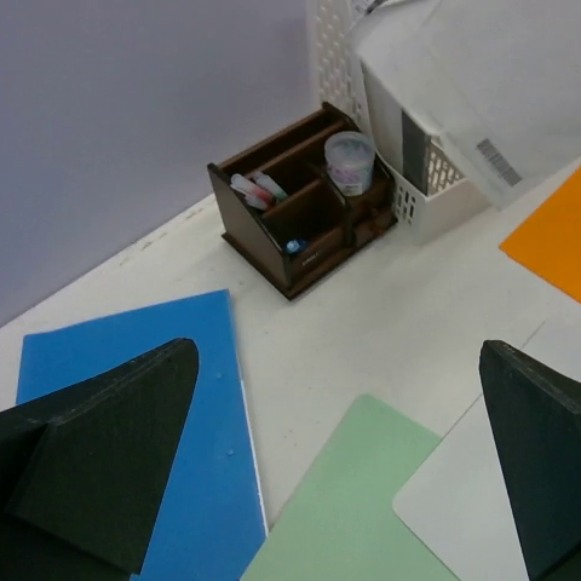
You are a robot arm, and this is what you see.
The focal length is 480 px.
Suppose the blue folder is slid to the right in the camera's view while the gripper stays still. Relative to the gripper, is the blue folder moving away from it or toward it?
toward it
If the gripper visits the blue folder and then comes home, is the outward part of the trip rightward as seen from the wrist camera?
no
